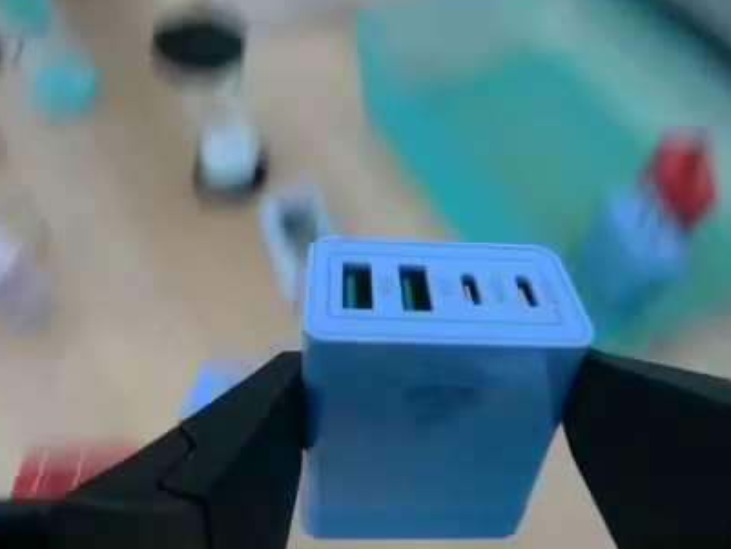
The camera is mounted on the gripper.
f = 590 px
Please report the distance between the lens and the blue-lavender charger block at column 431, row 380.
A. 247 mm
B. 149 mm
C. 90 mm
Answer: C.
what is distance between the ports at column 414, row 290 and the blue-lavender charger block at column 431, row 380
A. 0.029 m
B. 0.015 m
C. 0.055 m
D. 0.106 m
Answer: B.
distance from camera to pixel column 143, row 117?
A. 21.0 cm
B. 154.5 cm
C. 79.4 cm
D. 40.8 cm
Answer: D.
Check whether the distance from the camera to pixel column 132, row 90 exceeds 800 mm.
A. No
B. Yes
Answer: A.
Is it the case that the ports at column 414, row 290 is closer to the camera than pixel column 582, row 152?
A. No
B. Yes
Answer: B.
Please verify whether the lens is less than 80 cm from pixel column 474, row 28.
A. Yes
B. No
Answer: A.
